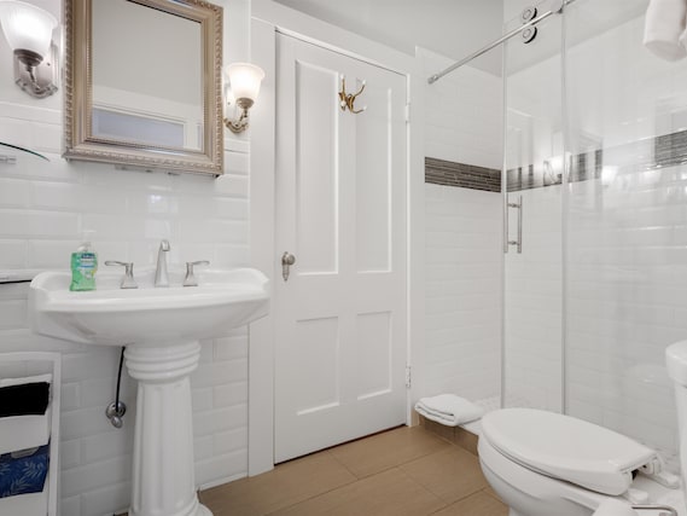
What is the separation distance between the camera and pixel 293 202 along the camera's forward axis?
70.1 inches

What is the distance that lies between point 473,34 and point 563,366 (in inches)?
82.9

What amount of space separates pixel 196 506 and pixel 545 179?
86.4 inches

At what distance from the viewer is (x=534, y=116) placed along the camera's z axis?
2.16 metres

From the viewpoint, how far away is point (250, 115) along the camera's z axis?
1639 millimetres

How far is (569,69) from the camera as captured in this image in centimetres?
193

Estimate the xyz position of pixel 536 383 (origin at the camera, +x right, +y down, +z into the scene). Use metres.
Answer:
(1.06, 0.69, 2.13)

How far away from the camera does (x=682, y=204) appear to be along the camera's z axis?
165cm

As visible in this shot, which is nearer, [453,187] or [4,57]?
[4,57]

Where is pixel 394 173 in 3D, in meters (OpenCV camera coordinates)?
(0.28, -0.47, 2.12)

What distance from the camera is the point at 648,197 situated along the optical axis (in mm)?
1729

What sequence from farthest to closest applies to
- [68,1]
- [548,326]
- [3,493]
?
1. [548,326]
2. [68,1]
3. [3,493]

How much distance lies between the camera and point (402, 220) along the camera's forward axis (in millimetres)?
2158

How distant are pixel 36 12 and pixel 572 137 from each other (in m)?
2.28

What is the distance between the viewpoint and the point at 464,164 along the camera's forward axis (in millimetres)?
2418

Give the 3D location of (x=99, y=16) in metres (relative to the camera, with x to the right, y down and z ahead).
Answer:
(-0.87, -0.86, 1.31)

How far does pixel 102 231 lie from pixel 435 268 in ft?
5.65

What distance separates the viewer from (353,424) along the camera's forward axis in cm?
198

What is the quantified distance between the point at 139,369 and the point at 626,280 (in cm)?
205

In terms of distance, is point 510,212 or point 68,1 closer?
point 68,1

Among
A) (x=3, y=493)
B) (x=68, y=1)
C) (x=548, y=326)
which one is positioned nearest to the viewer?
(x=3, y=493)

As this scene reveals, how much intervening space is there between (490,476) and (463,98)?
2.11 metres

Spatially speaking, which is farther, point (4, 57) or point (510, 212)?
point (510, 212)
